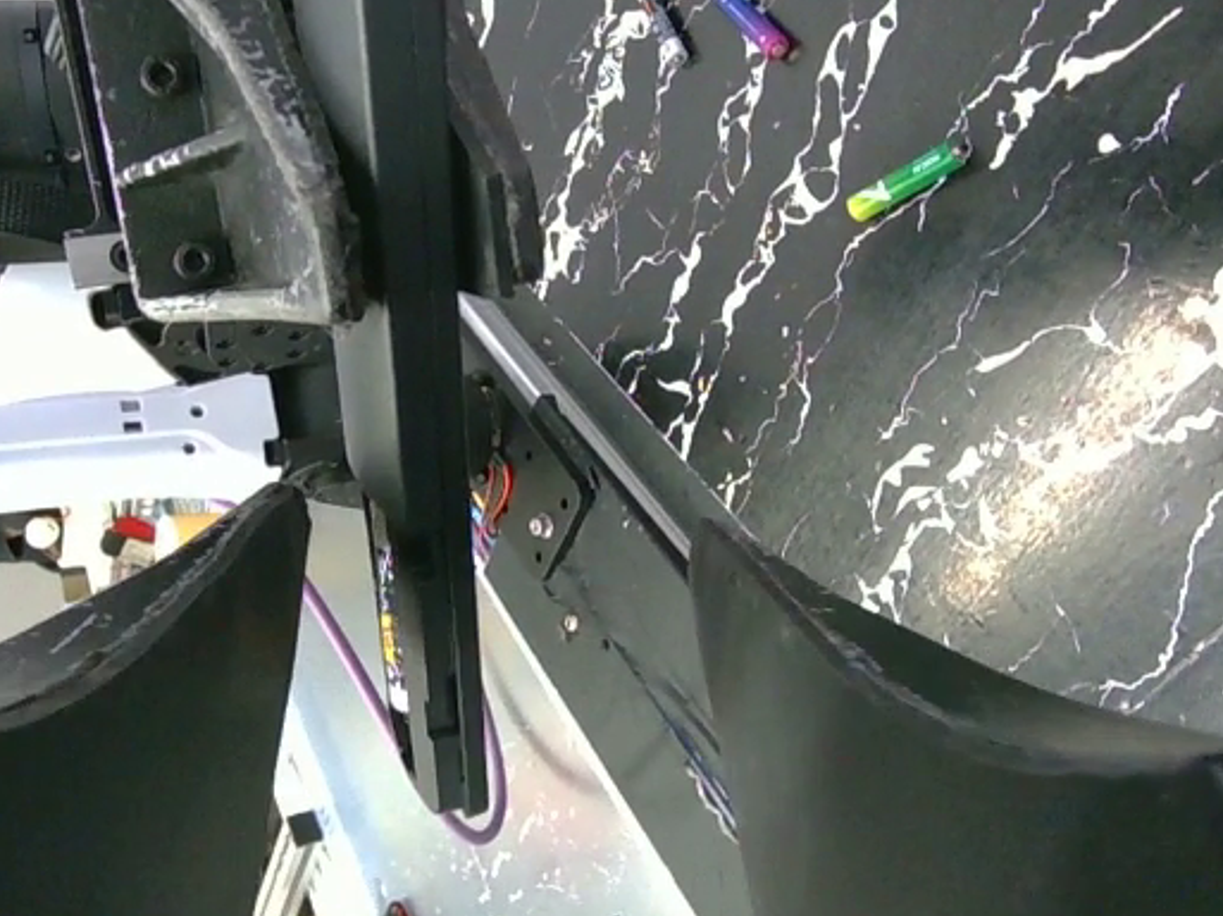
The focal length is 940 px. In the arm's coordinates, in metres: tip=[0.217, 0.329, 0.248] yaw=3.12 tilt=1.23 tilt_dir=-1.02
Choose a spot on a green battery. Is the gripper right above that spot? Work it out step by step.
Green battery: pixel (930, 168)
Where the gripper would land: (1152, 500)
Gap right in the picture ≈ -0.059 m
Gap up in the picture ≈ 0.114 m
Picture right, in the arm's axes = (cos(yaw), sin(yaw)) = (cos(3.12), sin(3.12)) = (-1.000, 0.022)
Picture up, in the arm's axes = (-sin(yaw), cos(yaw)) = (-0.022, -1.000)
Move = gap right × picture right + gap up × picture up = -0.059 × (-1.000, 0.022) + 0.114 × (-0.022, -1.000) = (0.056, -0.115) m
Goal = tip + move = (0.217, 0.329) + (0.056, -0.115) = (0.273, 0.214) m
Length of the move = √(0.056² + (-0.115)²) = 0.128 m
Lined up (within 0.02 m)? 0.128 ≥ 0.02, so no
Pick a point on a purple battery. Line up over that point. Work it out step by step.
Purple battery: pixel (745, 13)
Where the gripper would land: (1152, 500)
Gap right in the picture ≈ -0.135 m
Gap up in the picture ≈ 0.199 m
Picture right, in the arm's axes = (cos(yaw), sin(yaw)) = (cos(3.12), sin(3.12)) = (-1.000, 0.022)
Picture up, in the arm's axes = (-sin(yaw), cos(yaw)) = (-0.022, -1.000)
Move = gap right × picture right + gap up × picture up = -0.135 × (-1.000, 0.022) + 0.199 × (-0.022, -1.000) = (0.131, -0.202) m
Goal = tip + move = (0.217, 0.329) + (0.131, -0.202) = (0.348, 0.127) m
Length of the move = √(0.131² + (-0.202)²) = 0.241 m
Lined up already (within 0.02 m)? 0.241 ≥ 0.02, so no
